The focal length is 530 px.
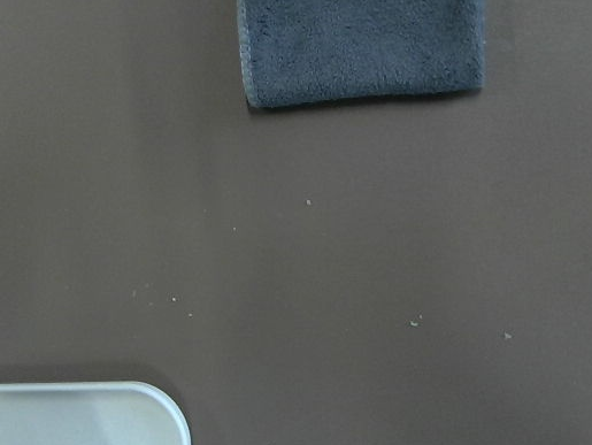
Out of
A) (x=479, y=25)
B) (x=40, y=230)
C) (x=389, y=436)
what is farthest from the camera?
(x=40, y=230)

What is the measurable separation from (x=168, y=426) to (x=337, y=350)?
0.109 m

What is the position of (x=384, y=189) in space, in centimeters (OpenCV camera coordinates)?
(4.7, -1.8, 27.8)

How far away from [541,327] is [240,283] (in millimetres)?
159

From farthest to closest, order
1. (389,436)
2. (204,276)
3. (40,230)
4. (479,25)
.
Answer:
1. (40,230)
2. (204,276)
3. (389,436)
4. (479,25)

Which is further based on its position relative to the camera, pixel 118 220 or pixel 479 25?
pixel 118 220

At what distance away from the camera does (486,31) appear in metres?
0.263

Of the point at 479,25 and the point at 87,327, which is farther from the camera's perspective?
the point at 87,327

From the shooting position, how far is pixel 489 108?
26.4cm

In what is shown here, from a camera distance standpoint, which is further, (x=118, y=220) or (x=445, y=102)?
(x=118, y=220)

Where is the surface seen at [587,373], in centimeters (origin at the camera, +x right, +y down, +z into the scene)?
(14.4, 7.4, 25.9)

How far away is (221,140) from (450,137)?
12.4 cm

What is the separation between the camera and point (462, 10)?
10.01 inches

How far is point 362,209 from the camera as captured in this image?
11.07 inches

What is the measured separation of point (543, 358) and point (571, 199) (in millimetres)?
80

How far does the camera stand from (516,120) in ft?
0.857

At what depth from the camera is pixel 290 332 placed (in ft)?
0.964

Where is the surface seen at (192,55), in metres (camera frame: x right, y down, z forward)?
(-0.058, -0.094, 0.300)

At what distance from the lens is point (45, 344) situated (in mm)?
330

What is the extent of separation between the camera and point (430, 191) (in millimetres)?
272

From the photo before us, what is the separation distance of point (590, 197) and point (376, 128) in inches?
4.35

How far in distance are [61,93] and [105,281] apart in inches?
4.53

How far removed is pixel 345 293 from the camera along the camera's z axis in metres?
0.286
